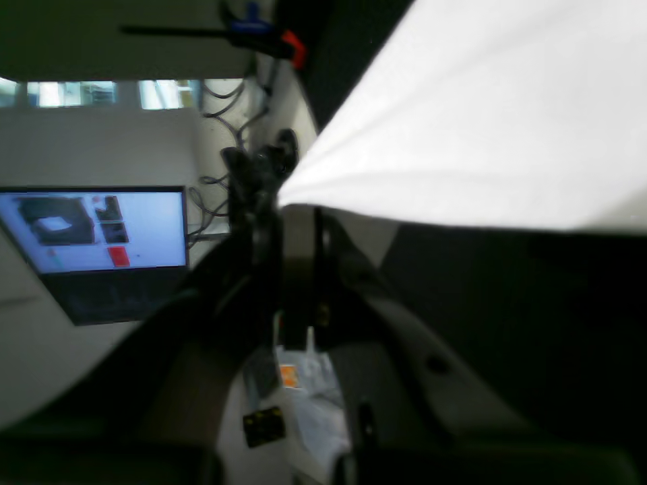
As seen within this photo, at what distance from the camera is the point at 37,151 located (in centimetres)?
148.4

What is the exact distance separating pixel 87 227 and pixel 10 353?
859 mm

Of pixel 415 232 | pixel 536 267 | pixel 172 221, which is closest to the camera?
pixel 536 267

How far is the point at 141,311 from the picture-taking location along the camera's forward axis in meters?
1.145

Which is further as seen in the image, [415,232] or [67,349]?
[67,349]

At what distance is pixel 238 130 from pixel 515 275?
0.752 metres

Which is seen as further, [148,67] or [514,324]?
[148,67]

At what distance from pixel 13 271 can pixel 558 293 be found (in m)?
1.718

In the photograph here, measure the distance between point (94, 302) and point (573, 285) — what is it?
1.181 metres

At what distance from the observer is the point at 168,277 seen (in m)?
1.040

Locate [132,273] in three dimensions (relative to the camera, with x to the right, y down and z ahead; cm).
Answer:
(-53.5, 8.8, 98.1)

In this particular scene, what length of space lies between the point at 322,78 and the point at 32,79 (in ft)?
1.615

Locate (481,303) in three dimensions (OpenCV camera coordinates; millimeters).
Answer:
(109, 43, 266)

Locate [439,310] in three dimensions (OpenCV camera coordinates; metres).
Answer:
(0.093, 0.055, 0.307)

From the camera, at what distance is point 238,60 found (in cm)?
64.5

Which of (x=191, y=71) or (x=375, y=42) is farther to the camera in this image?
(x=191, y=71)

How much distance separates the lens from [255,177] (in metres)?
0.619

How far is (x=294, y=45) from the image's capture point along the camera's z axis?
0.499 m

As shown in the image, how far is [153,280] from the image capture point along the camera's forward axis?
1.032 metres

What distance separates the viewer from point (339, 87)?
41.8 centimetres

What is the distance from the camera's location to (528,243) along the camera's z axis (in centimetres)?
22.8

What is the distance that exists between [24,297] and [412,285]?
1566mm

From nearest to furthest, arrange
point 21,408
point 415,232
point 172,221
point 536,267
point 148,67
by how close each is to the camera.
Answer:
1. point 536,267
2. point 415,232
3. point 148,67
4. point 172,221
5. point 21,408
